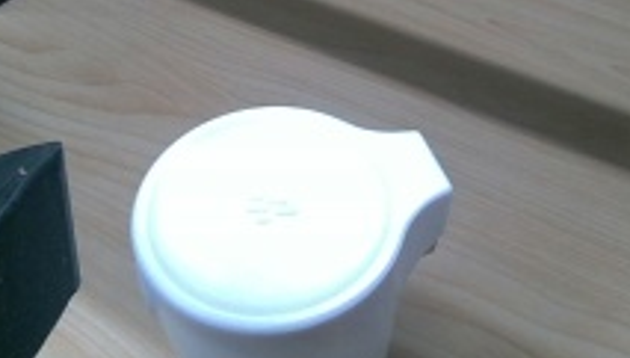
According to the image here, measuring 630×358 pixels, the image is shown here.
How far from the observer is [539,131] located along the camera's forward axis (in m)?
0.317

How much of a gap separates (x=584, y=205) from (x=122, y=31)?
0.263 metres

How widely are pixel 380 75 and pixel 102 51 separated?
15.6 centimetres

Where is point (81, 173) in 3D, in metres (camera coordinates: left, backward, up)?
(0.109, -0.303, 0.003)

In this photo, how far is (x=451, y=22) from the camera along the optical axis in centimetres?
37.1

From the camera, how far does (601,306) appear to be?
0.259 metres

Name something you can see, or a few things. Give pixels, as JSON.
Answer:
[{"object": "small white-lidded glass jar", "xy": [279, 255]}]

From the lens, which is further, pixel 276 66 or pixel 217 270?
pixel 276 66

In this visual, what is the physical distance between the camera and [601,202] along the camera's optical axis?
0.953 feet

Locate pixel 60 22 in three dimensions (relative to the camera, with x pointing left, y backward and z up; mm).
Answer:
(150, -372, 93)

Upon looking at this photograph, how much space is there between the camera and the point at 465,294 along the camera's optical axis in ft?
0.863

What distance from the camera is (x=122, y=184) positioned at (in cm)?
29.9

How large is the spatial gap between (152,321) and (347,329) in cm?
14.5

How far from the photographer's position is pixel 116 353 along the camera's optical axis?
0.817 feet

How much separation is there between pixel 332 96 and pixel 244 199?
0.656ft

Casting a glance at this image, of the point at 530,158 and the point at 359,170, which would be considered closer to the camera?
the point at 359,170

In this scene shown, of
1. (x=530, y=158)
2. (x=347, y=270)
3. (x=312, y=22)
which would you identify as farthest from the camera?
(x=312, y=22)

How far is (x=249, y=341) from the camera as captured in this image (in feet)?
0.415
